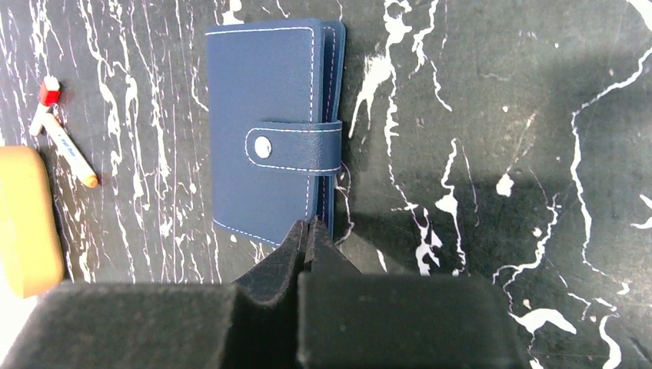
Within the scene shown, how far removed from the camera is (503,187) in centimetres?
11.5

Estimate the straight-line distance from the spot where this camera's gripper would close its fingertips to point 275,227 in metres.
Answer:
0.019

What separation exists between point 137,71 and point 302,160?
0.186 metres

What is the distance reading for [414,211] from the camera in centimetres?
13.5

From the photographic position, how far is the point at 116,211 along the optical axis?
305mm

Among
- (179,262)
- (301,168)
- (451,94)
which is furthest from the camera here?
(179,262)

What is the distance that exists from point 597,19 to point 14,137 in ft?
2.131

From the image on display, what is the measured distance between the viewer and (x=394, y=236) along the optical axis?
0.466 feet

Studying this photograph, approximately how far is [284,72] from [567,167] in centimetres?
10.7

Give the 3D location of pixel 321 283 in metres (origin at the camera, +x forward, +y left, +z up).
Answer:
(0.034, 0.001, -0.010)

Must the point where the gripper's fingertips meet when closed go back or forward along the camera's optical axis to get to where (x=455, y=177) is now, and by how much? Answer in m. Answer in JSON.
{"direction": "back", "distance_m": 0.026}

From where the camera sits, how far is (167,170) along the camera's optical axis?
0.242 m

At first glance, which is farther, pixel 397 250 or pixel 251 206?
pixel 251 206

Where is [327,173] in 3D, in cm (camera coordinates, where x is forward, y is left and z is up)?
(14.0, -0.1, 0.6)

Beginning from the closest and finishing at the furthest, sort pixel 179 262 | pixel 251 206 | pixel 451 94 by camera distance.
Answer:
pixel 451 94 → pixel 251 206 → pixel 179 262

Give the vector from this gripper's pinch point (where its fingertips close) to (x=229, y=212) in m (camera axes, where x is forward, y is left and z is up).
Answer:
(0.025, 0.043, 0.005)

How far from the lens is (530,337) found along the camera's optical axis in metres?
0.117

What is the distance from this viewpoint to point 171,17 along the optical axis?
0.212 m

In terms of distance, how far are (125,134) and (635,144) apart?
311 mm

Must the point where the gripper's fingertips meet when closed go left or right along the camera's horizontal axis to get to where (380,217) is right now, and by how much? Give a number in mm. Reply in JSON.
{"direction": "right", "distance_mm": 31}

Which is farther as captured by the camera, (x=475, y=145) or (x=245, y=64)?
(x=245, y=64)

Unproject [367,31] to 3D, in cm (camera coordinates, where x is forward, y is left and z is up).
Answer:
(13.5, -1.7, 6.4)

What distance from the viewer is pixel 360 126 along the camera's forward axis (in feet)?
0.471

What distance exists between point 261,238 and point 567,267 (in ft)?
0.412

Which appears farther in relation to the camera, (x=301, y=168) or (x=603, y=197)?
(x=301, y=168)

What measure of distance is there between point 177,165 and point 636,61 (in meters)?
0.237

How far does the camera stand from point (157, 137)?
0.244m
